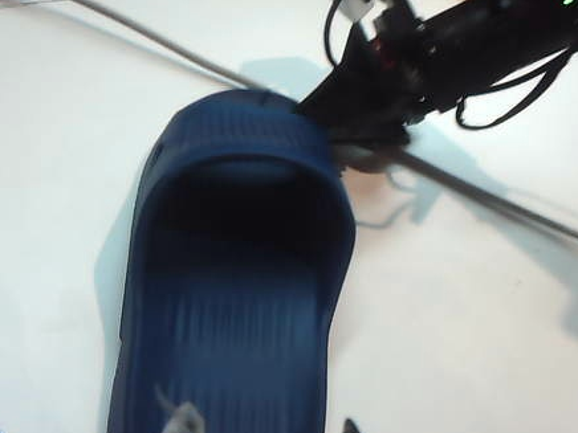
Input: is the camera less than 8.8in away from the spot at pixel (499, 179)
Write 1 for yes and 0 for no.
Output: 0
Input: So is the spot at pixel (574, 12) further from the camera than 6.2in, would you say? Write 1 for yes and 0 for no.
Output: 1
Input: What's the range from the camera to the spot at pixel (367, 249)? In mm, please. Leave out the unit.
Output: 375
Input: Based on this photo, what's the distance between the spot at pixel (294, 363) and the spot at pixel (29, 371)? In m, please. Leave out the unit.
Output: 0.113
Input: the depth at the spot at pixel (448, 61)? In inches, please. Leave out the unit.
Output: 13.8
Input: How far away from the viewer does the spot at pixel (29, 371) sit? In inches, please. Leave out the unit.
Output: 10.5
